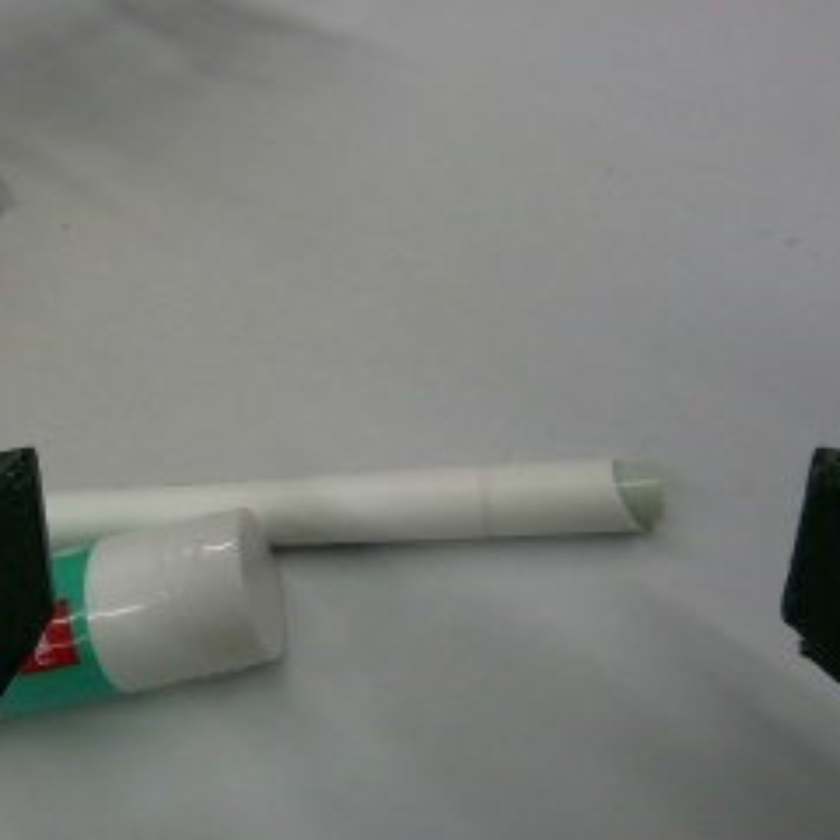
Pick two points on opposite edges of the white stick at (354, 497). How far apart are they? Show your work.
Actual span ≈ 1.3 cm
Edges: (353, 473), (357, 543)
Span in pixels = √((357 − 353)² + (543 − 473)²) = 70 px
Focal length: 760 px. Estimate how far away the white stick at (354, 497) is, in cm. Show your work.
Depth = focal length × actual span ÷ span in pixels = 760 × 1.3 ÷ 70 = 14.1 cm
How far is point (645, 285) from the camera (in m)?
0.165
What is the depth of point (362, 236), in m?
0.196
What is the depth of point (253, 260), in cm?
19.9
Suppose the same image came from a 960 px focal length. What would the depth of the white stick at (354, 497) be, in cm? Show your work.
Depth = focal length × actual span ÷ span in pixels = 960 × 1.3 ÷ 70 = 17.8 cm
